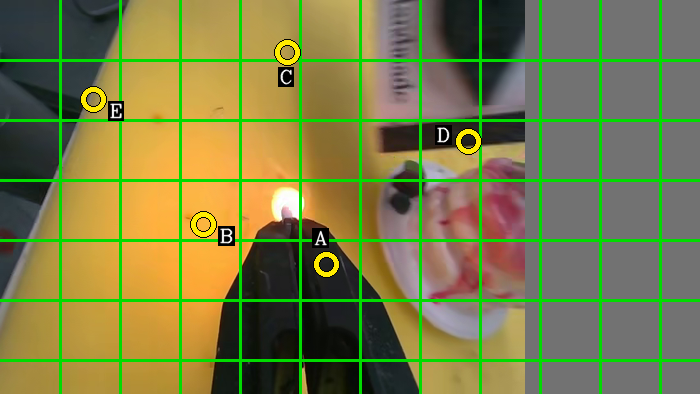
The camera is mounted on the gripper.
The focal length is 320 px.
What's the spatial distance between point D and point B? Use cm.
12 cm

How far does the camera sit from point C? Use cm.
24 cm

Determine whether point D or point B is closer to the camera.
point D

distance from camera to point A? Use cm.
7 cm

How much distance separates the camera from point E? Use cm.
16 cm

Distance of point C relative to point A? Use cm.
20 cm

